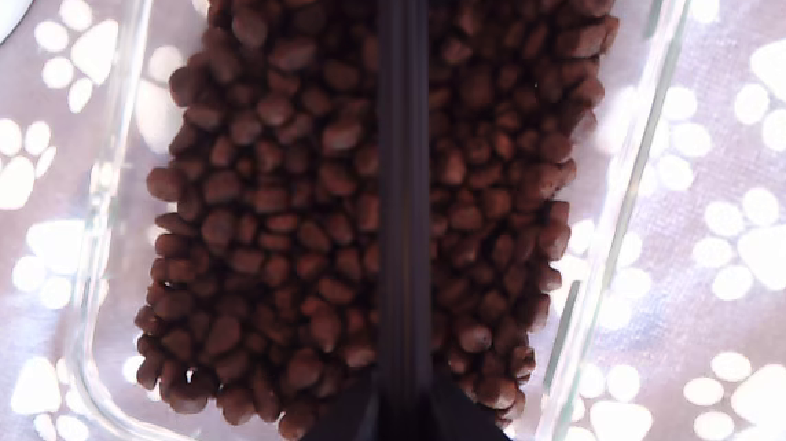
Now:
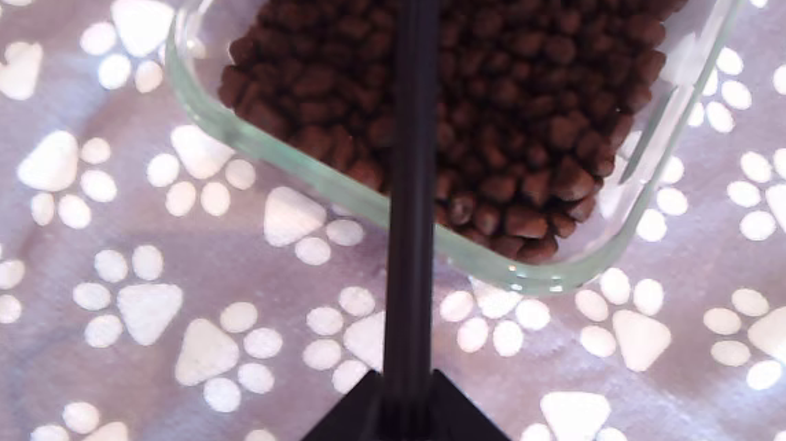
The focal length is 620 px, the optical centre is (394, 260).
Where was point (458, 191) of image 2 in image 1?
hidden
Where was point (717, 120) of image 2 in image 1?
[673, 177]
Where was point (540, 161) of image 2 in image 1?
[462, 368]
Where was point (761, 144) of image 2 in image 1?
[728, 191]
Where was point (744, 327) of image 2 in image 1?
[726, 394]
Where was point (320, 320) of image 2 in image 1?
out of view
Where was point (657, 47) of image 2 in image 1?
[562, 192]
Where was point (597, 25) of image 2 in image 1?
[496, 186]
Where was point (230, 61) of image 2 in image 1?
[141, 333]
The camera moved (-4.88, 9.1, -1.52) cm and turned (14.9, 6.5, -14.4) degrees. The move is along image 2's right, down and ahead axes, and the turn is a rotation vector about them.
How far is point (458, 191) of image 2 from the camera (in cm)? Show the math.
In image 1: hidden, so can't triangulate
Estimated depth ≈ 15.8 cm
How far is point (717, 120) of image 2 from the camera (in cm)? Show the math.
In image 1: (673, 177)
Lens distortion: small
Corrected for the turn = (673, 177) rotated by (-14.9, -6.5, 14.4) degrees = (587, 399)
Disparity in y = 399 - 120 = 279 px
Pixels from centre = 399 - 260 = 139 px
Depth = (focal length × move down - pixels from centre × move ahead) / disparity = (620 × 9.1 - 139 × (-1.52)) / 279 = (5642 - (-211.28)) / 279 = 5853.28 / 279 = 21.0 cm
